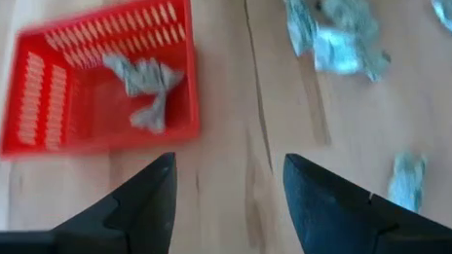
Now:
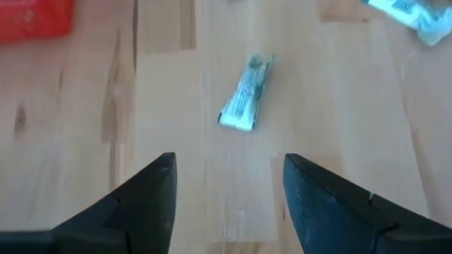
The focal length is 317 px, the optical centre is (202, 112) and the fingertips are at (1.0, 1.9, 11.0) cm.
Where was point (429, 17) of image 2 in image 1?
out of view
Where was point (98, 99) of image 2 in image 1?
[239, 201]
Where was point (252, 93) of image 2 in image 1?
[412, 201]
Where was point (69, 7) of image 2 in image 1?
[196, 107]
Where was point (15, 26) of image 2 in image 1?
[149, 133]
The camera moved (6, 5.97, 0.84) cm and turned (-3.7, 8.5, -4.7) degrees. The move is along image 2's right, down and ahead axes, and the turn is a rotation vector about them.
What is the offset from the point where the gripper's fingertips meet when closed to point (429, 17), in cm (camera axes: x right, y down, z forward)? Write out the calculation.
Same point in image 1: out of view, so can't triangulate
Depth ≈ 20.1 cm
Right of the camera ≈ 14.6 cm
Down from the camera ≈ -6.1 cm
Offset = (right, down, depth) − fingertips = (14.6, -6.1, 20.1) − (1.0, 1.9, 11.0) = (13.6, -8.0, 9.1) cm
Between the fingers? no
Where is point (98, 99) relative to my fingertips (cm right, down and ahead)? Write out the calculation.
Same point in image 1: (239, 201)
Lens distortion: small
Corrected for the turn = (239, 201) rotated by (3.7, -8.5, 4.7) degrees = (185, 180)
Shift in x = 185 − 98 = 87 px
Pixels from centre = 185 − 202 = -17 px
Depth = (focal length × move right − pixels from centre × move ahead) ÷ shift = (317 × 6 − (-17) × 0.84) ÷ 87 = (1902 − (-14.28)) ÷ 87 = 1916.28 ÷ 87 = 22.0 cm
Right of the camera = (x − centre x) × depth ÷ focal length = (98 − 202) × 22.0 ÷ 317 = -7.2 cm
Down from the camera = (y − centre y) × depth ÷ focal length = (99 − 112) × 22.0 ÷ 317 = -0.9 cm
Offset = (right, down, depth) − fingertips = (-7.2, -0.9, 22.0) − (1.0, 1.9, 11.0) = (-8.2, -2.8, 11.0) cm
Between the fingers? no
